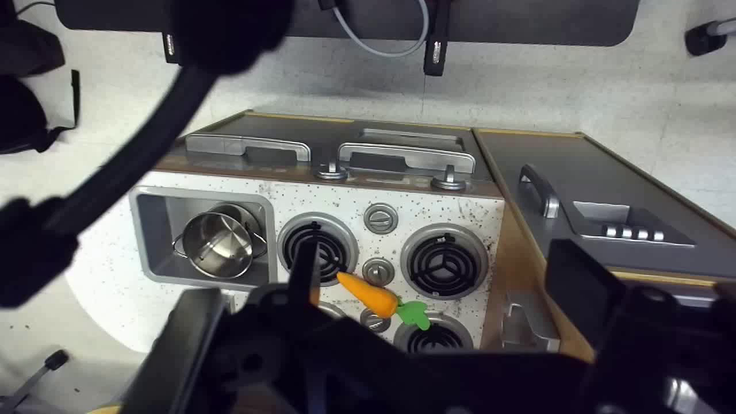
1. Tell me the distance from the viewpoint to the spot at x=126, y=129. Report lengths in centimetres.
I'd say 131.2 cm.
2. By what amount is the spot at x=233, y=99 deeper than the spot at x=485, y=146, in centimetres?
The spot at x=233, y=99 is 30.6 cm farther back.
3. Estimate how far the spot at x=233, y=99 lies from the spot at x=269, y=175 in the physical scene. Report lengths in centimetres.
It's about 65.4 cm.
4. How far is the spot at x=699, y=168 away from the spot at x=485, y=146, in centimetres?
They're about 65.4 cm apart.
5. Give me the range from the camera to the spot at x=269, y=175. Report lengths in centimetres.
Somewhere near 67.0 cm.
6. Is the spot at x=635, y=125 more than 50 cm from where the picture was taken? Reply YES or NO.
YES
